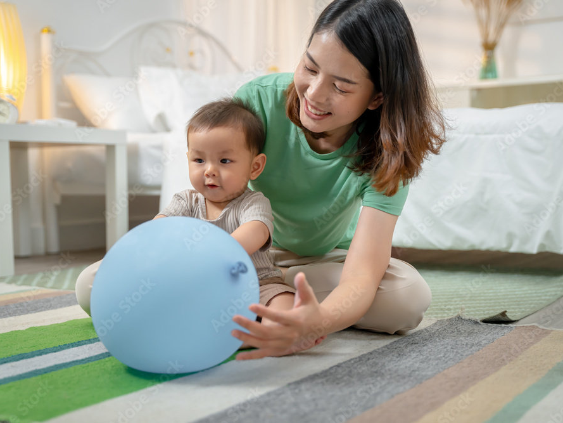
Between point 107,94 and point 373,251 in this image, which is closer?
point 373,251

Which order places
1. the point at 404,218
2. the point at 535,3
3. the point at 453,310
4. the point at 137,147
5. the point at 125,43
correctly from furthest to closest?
1. the point at 535,3
2. the point at 125,43
3. the point at 137,147
4. the point at 404,218
5. the point at 453,310

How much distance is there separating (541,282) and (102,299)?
4.62ft

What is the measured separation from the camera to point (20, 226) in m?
2.44

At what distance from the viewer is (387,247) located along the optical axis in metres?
1.04

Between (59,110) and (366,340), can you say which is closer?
(366,340)

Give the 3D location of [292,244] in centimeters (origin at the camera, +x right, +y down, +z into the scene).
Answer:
(2, 8, 128)

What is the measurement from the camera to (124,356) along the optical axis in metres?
0.82

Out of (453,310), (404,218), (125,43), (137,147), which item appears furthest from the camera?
(125,43)

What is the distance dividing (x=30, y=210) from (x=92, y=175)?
0.34 metres

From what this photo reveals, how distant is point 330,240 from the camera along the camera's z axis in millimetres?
1287

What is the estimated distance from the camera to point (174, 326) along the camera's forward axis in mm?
764

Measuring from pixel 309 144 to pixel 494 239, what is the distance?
0.90 metres

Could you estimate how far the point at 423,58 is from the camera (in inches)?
45.3

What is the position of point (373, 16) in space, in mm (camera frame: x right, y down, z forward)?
(162, -342, 982)

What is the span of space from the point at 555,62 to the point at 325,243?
3.12 meters

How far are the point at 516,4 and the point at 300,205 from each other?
10.4 feet

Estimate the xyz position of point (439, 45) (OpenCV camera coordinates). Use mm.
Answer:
(1148, -1199, 4049)

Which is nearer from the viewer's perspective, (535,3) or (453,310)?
(453,310)

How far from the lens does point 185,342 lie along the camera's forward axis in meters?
0.78

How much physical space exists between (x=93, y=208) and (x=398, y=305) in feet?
6.94

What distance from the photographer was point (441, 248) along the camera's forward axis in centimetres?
188

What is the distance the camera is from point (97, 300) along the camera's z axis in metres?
0.82
